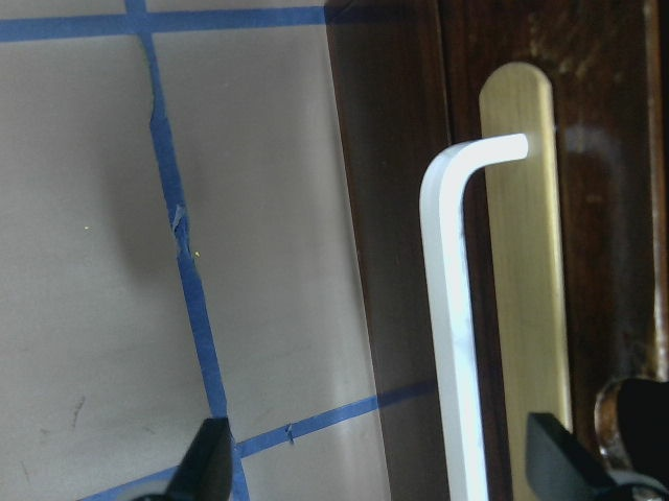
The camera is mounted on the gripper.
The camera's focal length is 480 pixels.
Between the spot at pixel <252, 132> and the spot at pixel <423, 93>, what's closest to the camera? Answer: spot at pixel <423, 93>
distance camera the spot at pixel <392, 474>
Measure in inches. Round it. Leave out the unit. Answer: 13
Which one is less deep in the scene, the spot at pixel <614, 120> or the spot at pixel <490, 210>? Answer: spot at pixel <614, 120>
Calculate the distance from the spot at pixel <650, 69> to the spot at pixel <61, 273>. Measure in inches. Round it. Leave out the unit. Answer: 10
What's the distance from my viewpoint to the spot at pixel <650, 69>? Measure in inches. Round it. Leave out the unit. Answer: 4
